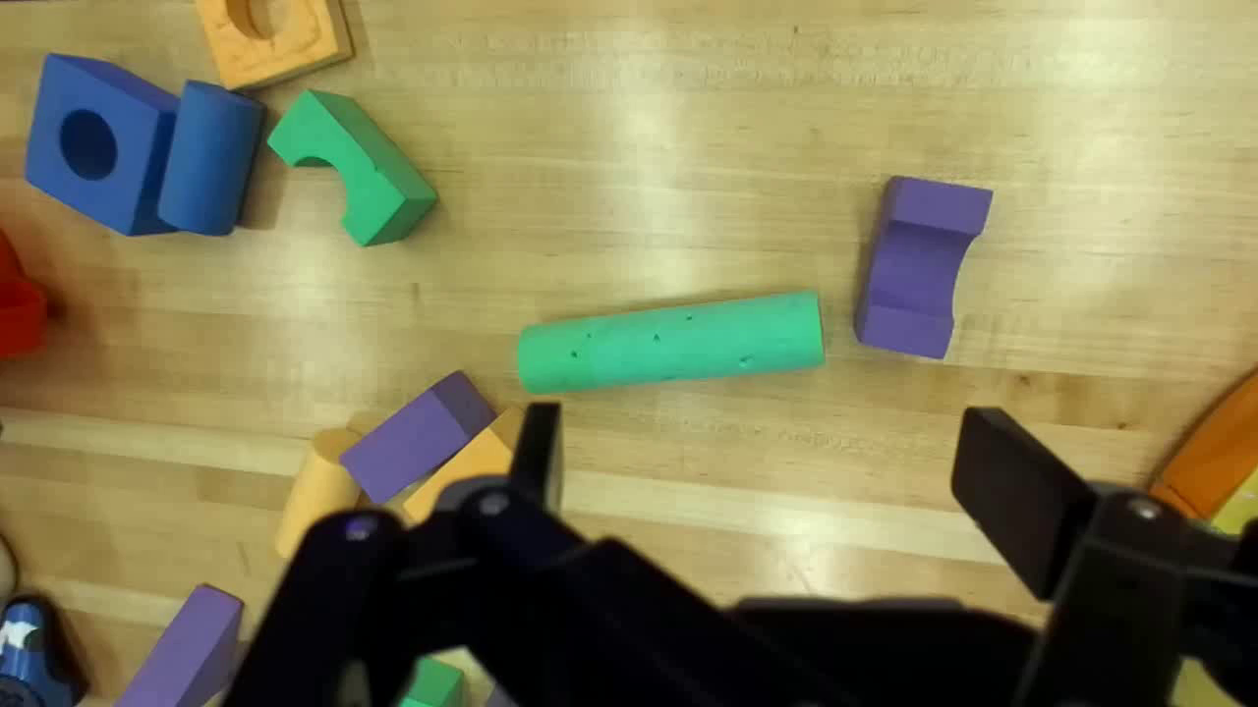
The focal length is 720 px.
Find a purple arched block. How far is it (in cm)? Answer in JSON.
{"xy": [916, 271], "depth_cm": 33.0}
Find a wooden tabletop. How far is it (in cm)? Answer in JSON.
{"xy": [629, 226], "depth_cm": 37.8}
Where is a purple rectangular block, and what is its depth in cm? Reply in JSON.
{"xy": [413, 442], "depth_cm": 39.7}
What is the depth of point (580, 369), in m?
0.36
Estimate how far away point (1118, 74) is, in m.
0.32
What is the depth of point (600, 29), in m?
0.36
